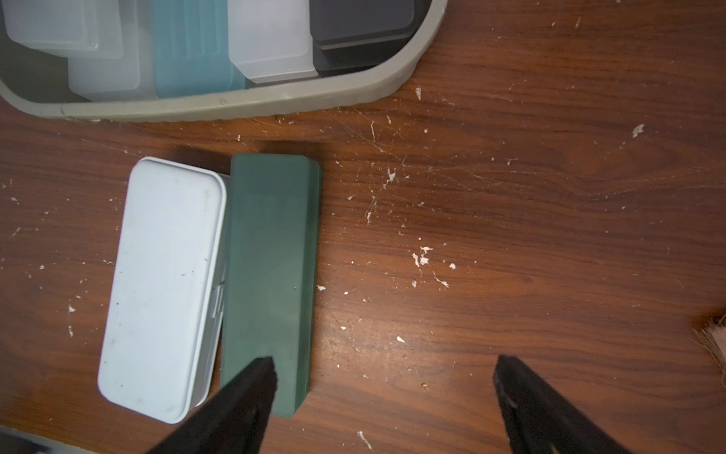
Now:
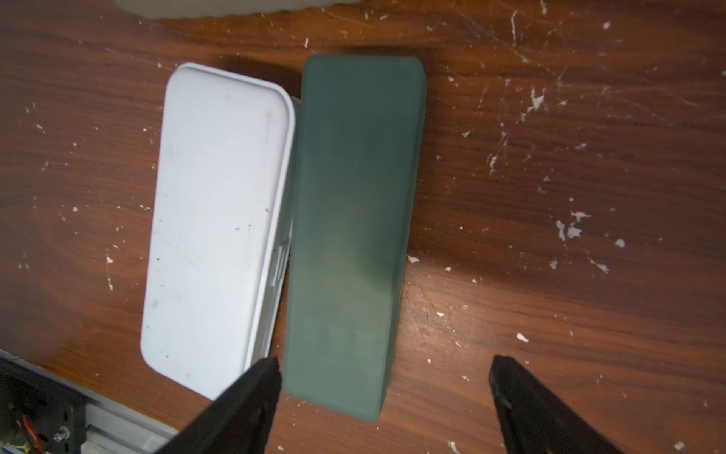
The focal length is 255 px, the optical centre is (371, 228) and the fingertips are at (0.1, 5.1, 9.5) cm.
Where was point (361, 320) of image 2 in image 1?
[279, 337]
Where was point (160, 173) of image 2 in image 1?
[122, 235]
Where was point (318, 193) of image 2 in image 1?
[246, 245]
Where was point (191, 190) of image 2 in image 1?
[147, 248]
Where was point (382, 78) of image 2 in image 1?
[283, 168]
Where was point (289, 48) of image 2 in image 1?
[226, 141]
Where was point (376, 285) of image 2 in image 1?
[290, 309]
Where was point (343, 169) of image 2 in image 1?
[262, 227]
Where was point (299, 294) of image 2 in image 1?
[232, 321]
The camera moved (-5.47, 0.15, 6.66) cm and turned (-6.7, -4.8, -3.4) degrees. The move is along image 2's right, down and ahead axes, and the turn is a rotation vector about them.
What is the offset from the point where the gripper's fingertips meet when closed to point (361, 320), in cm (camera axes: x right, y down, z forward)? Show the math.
Match in image 1: (279, 337)
Lens distortion: small
Without the rotation = (279, 337) rotated by (6.7, 4.8, 3.4) degrees = (301, 296)
Shift in x = 301 − 361 = -60 px
Pixels from centre = 301 − 371 = -70 px
Depth = (focal length × move right − pixels from centre × move ahead) ÷ shift = (255 × (-5.47) − (-70) × 6.66) ÷ (-60) = (-1394.85 − (-466.2)) ÷ (-60) = -928.65 ÷ (-60) = 15.5 cm
Right of the camera ≈ -0.6 cm
Down from the camera ≈ 5.2 cm
Offset = (right, down, depth) − fingertips = (-0.6, 5.2, 15.5) − (0.1, 5.1, 9.5) = (-0.7, 0.1, 6.0) cm
Is that point where the fingertips would close? no
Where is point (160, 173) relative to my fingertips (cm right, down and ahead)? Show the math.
Match in image 1: (122, 235)
Lens distortion: small, but non-square pixels can throw off triangulation
Estimated depth ≈ 17.0 cm
Right of the camera ≈ -14.2 cm
Down from the camera ≈ -3.4 cm
Offset = (right, down, depth) − fingertips = (-14.2, -3.4, 17.0) − (0.1, 5.1, 9.5) = (-14.3, -8.5, 7.5) cm
Is that point where the fingertips would close? no
